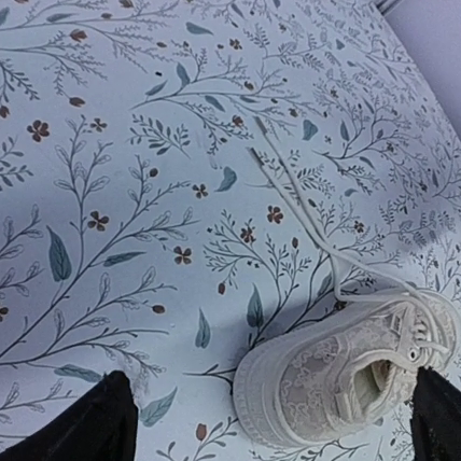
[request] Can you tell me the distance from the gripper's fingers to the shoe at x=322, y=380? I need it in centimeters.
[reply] 11.8 cm.
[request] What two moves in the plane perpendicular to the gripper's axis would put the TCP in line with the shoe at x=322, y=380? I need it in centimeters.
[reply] Right 2.9 cm, then down 8.9 cm.
